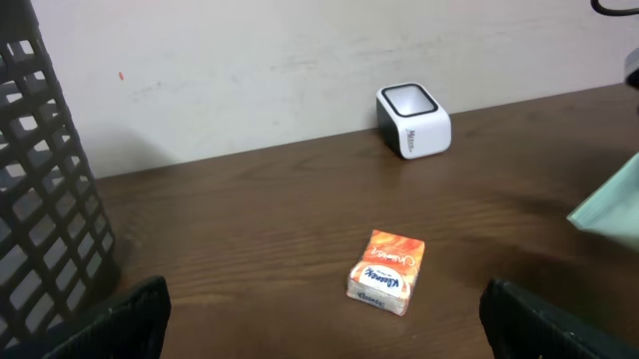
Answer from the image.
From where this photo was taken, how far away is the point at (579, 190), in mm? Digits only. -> 399
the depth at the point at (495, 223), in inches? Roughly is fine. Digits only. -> 15
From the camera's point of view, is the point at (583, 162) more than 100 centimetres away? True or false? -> false
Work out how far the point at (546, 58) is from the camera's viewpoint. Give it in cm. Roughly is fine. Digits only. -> 65
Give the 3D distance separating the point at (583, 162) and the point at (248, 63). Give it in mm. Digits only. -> 535
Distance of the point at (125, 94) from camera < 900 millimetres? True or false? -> true
